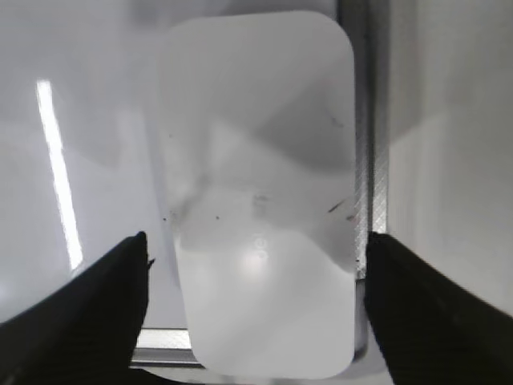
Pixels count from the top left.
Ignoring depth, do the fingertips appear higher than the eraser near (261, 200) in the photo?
no

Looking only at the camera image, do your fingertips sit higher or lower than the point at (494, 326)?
higher

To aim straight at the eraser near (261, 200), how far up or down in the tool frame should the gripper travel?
9 mm up

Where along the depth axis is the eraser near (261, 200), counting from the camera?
138 mm

